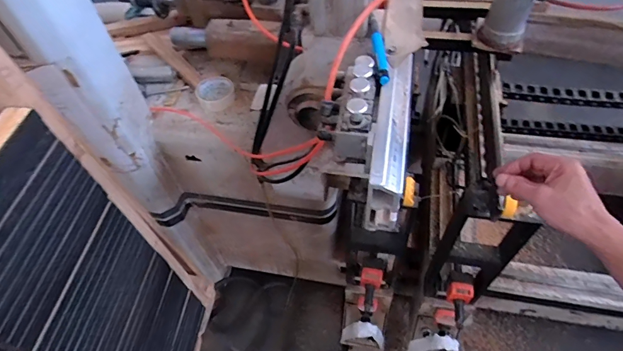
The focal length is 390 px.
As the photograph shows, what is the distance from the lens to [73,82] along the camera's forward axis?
0.69 meters

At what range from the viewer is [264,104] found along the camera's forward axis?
23.90 inches

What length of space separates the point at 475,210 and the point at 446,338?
51.7 centimetres

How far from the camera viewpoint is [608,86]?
7.326ft

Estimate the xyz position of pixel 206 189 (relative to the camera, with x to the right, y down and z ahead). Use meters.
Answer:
(-0.298, 0.039, 1.099)

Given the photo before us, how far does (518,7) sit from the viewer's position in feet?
2.46

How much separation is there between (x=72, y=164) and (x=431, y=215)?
0.98m

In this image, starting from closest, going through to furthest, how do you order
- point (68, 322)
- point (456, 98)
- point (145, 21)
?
point (68, 322)
point (456, 98)
point (145, 21)

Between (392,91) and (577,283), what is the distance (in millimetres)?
1216

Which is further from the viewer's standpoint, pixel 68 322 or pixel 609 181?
pixel 609 181

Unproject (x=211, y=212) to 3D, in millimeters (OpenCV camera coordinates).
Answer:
(-313, 115, 1213)

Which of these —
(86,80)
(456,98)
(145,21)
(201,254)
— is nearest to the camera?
(86,80)

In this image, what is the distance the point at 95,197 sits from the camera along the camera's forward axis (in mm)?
460

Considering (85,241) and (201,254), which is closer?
(85,241)

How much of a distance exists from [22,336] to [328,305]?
133.4cm

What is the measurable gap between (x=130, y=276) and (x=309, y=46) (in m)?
0.41

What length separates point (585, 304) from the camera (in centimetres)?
123.1

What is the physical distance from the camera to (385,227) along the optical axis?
15.68 inches

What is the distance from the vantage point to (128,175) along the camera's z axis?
949 mm

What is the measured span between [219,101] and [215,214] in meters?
0.42

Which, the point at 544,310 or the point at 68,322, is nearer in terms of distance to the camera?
the point at 68,322

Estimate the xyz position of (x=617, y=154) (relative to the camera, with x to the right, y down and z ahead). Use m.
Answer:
(1.193, -0.081, 1.518)

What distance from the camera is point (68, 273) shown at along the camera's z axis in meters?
0.43
